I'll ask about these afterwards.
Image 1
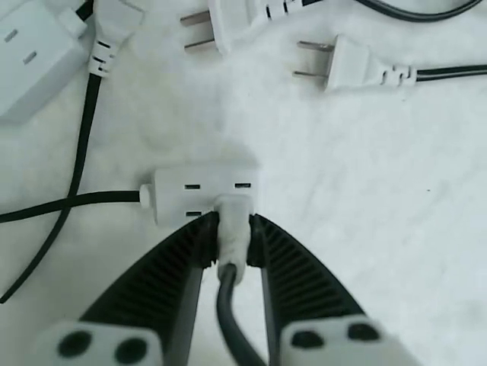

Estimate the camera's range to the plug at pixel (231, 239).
About 12 cm
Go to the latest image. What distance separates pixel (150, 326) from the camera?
About 8 cm
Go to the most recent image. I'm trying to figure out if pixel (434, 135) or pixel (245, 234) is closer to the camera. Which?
Pixel (245, 234)
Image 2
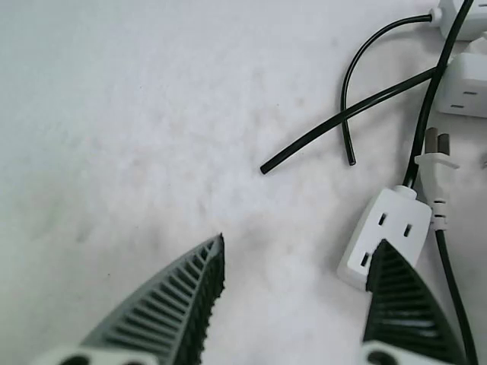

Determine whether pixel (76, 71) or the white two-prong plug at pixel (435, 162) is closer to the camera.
The white two-prong plug at pixel (435, 162)
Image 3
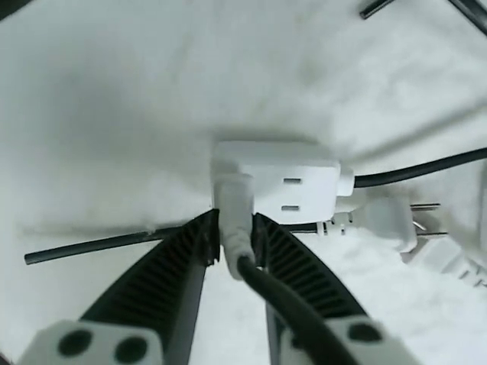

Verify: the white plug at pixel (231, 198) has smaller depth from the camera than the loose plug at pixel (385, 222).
Yes
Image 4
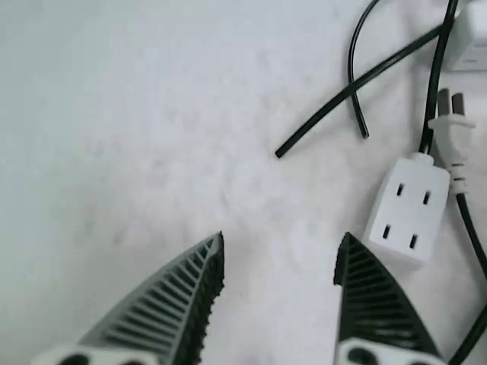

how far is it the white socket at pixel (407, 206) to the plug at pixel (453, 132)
About 4 cm
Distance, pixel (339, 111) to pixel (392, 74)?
About 3 cm
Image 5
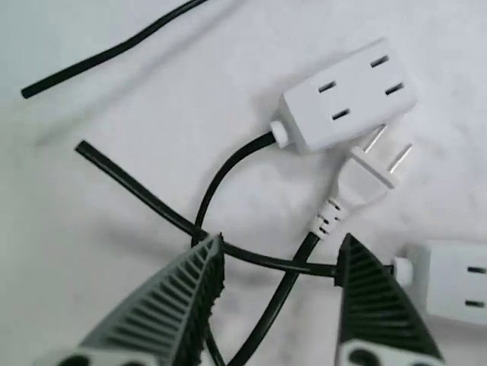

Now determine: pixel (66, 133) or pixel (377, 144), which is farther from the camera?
Pixel (66, 133)
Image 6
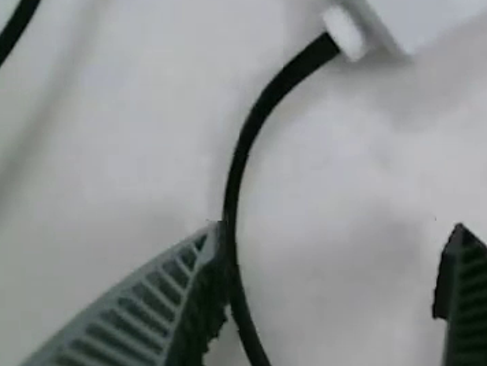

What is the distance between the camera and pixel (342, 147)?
About 14 cm
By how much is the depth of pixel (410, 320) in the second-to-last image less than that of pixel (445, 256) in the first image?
8 cm
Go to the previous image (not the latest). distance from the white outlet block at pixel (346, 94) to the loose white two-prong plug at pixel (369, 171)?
About 3 cm
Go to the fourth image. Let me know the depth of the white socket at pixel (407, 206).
About 15 cm
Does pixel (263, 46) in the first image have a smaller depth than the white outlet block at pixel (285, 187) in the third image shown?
No
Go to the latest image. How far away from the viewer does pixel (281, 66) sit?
About 15 cm
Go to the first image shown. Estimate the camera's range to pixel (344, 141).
About 16 cm
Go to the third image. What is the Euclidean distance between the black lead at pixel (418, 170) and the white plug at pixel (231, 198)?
About 8 cm
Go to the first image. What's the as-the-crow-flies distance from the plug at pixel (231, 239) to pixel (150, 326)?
About 5 cm
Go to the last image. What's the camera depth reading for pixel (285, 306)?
About 15 cm
